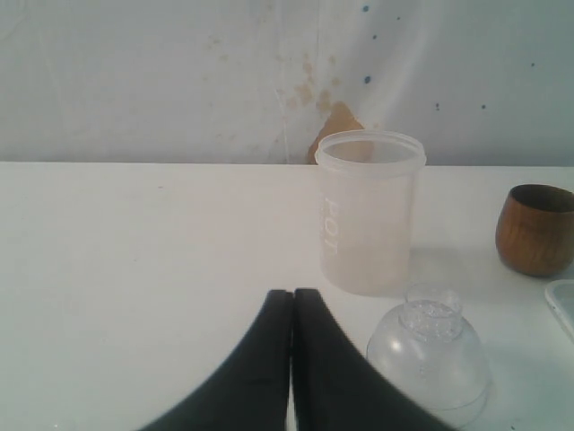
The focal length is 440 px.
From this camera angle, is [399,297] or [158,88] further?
[158,88]

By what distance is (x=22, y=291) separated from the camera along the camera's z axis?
448 mm

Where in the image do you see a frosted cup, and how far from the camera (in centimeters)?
[369, 223], 39.3 centimeters

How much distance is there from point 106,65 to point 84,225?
0.970 ft

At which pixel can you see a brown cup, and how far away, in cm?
(537, 230), 42.1 cm

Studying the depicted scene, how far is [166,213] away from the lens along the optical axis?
0.59 m

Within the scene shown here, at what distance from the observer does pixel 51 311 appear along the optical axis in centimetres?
42.2

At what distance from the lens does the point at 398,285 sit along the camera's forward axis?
44.2 centimetres

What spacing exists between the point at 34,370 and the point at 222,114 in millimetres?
486

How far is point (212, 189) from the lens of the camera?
2.152 feet

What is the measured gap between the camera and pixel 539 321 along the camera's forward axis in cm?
39.7

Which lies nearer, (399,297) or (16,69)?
(399,297)

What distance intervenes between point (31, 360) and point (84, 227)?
0.22 m

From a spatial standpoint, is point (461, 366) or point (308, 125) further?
point (308, 125)

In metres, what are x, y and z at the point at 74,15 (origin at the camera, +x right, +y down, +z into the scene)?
(-0.326, -0.278, 0.690)

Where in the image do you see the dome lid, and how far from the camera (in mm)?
[430,352], 301 mm

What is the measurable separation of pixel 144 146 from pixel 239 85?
0.21 meters

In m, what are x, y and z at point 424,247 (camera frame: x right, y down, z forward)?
(0.159, 0.059, 0.508)

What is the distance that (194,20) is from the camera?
68.2 cm

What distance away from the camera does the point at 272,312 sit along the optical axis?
99 mm
